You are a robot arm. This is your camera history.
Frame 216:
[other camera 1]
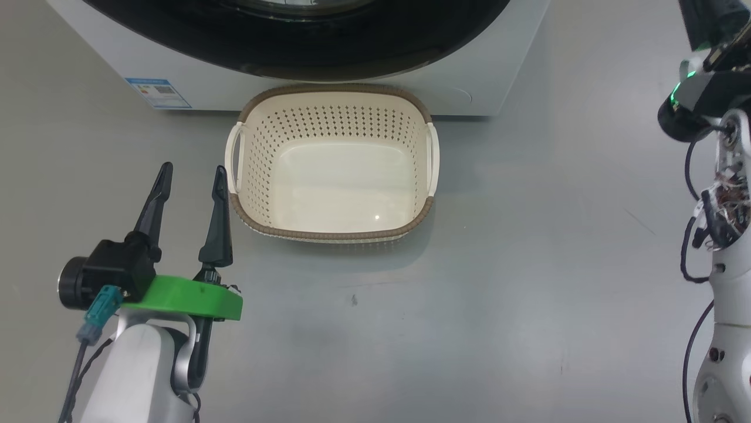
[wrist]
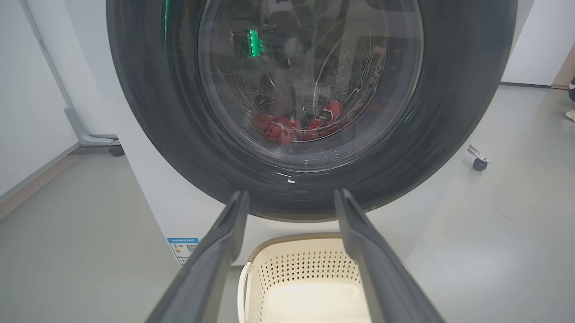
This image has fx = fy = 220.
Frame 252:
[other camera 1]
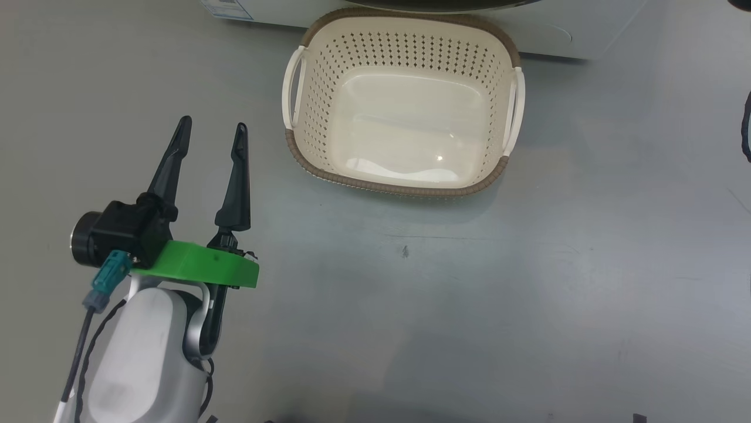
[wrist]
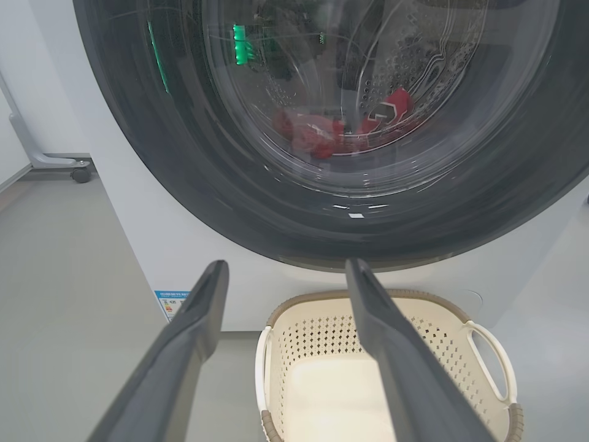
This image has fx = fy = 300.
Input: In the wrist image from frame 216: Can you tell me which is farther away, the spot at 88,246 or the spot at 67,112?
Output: The spot at 67,112.
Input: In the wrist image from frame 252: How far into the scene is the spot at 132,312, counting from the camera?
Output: 54.7 cm.
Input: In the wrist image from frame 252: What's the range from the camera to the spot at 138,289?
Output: 58.5 cm.
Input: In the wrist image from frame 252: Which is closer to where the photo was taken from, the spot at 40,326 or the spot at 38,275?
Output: The spot at 40,326.
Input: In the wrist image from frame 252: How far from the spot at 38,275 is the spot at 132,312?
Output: 26.1 cm.
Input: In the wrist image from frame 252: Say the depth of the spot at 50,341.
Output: 49.9 cm.
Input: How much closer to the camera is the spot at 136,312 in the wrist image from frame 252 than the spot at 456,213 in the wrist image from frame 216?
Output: 13.2 cm.
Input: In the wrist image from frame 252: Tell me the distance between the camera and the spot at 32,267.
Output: 62.3 cm.
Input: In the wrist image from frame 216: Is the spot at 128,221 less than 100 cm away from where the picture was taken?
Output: Yes.
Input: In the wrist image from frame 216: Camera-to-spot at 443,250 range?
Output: 57.3 cm.
